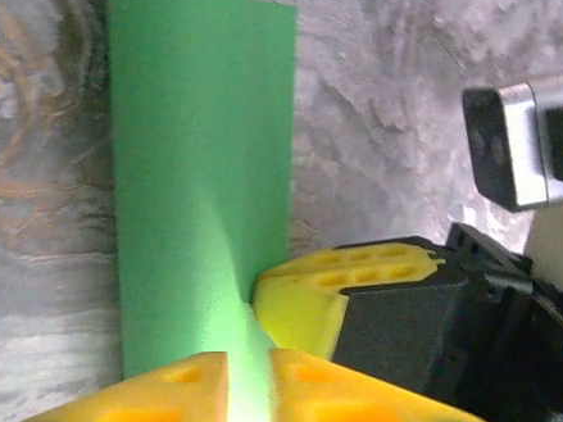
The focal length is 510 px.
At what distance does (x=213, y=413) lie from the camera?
0.068m

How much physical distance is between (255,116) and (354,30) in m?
0.079

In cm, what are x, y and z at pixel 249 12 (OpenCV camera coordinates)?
(-0.9, -5.5, 13.7)

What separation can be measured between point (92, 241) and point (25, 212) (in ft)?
0.070

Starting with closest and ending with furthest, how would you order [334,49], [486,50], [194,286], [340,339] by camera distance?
[194,286], [340,339], [334,49], [486,50]

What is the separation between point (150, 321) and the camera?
13.8 cm

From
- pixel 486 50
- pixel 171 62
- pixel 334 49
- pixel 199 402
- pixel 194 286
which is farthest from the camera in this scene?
pixel 486 50

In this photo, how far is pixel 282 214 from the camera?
0.633ft

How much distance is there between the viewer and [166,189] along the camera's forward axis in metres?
0.125

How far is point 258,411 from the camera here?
197 mm

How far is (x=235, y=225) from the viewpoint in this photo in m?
0.148

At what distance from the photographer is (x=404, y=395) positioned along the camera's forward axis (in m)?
0.074

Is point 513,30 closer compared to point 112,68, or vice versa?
point 112,68

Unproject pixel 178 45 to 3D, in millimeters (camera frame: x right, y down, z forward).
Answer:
(-24, -38, 113)

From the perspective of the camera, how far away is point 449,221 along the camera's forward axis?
1.126 feet

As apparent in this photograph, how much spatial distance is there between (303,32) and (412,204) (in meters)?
0.140

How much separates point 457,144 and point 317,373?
0.274m

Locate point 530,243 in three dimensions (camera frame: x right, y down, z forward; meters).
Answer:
(0.092, 0.012, 0.195)

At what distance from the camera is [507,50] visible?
0.367 meters

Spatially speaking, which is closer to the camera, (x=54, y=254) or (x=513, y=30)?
(x=54, y=254)

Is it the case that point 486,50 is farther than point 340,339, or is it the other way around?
point 486,50

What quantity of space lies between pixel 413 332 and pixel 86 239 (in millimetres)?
103

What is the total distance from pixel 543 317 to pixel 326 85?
110mm
